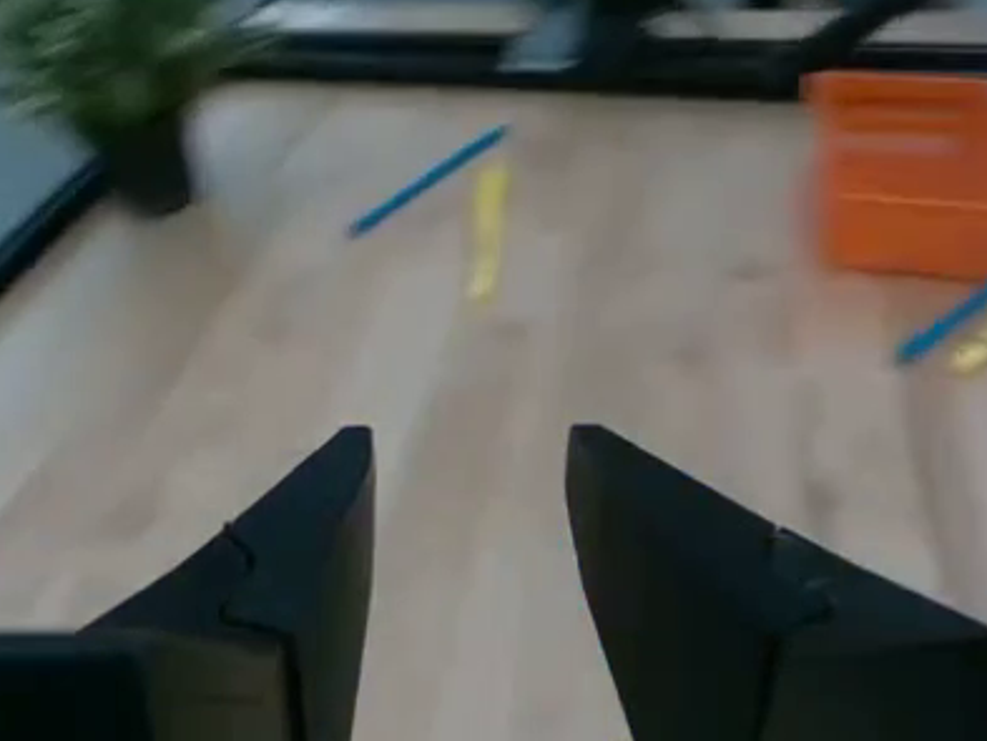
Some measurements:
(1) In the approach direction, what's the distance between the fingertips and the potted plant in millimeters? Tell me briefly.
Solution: 392 millimeters from the fingertips.
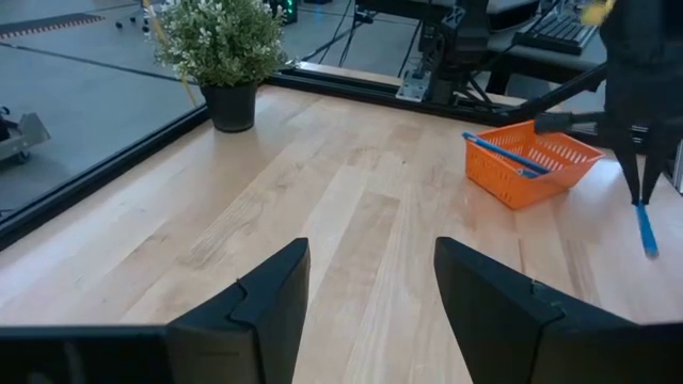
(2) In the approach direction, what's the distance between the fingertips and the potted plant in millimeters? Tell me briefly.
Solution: 372 millimeters from the fingertips.
